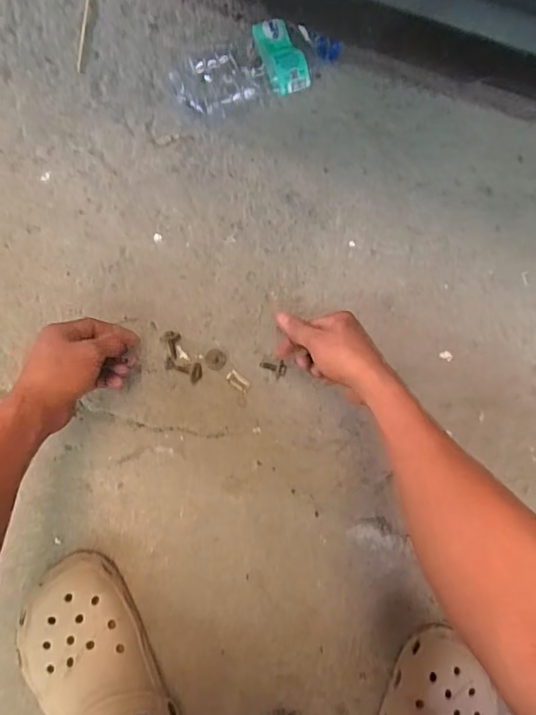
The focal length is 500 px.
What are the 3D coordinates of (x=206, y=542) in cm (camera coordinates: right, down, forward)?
(-6.8, 20.5, 55.7)

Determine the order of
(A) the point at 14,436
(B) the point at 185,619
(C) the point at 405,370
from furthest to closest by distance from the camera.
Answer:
(C) the point at 405,370, (B) the point at 185,619, (A) the point at 14,436

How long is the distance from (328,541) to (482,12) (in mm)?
504

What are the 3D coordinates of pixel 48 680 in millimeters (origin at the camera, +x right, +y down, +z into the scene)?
(-210, 310, 481)

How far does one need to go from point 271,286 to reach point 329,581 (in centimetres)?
34.5

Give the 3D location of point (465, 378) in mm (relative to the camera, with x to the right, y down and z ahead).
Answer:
(243, 26, 618)

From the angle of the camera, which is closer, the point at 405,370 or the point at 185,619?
the point at 185,619

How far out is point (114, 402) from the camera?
56.7cm

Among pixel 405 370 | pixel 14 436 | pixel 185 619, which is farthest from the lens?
pixel 405 370

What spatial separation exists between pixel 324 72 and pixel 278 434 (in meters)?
0.461

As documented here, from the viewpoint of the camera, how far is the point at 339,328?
1.628 ft

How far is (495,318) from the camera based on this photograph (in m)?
0.629

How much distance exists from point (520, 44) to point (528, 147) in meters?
0.406

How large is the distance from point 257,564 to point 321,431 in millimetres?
165

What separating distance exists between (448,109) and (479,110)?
0.042 m

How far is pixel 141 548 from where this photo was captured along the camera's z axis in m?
0.549

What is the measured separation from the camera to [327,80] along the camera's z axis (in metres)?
0.642

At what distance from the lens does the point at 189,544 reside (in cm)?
55.4

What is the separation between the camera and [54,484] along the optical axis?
548mm

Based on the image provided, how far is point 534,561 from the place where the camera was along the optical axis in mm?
296

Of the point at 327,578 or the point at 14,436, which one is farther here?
the point at 327,578

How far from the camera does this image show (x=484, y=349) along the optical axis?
623 mm
